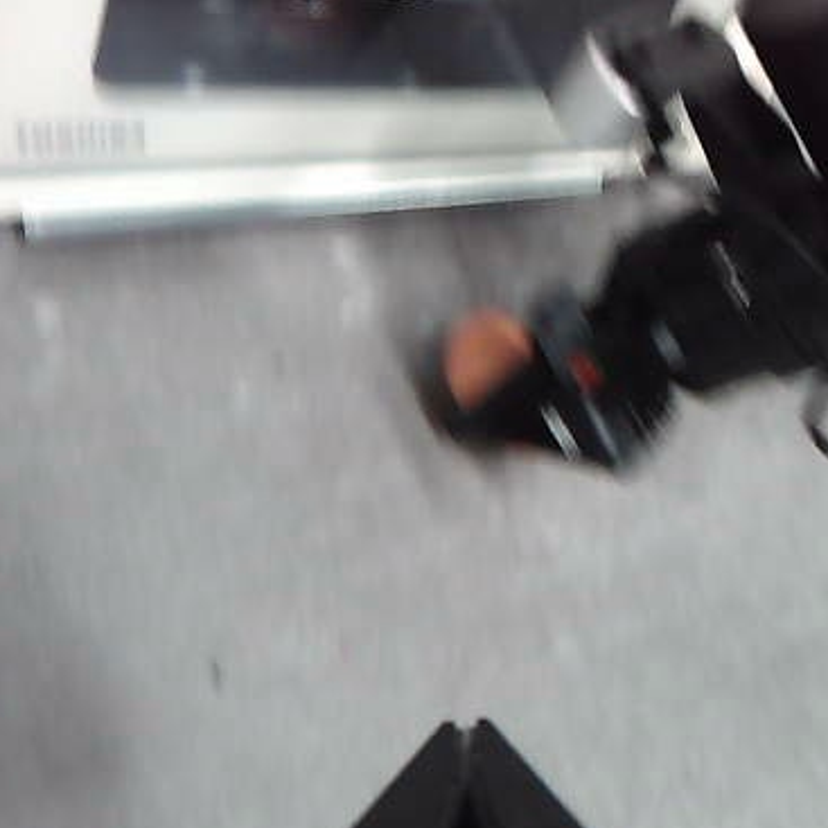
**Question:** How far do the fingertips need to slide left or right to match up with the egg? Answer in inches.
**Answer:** right 0.3 inches

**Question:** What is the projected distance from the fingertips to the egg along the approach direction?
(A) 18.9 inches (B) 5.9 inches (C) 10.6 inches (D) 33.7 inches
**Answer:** C

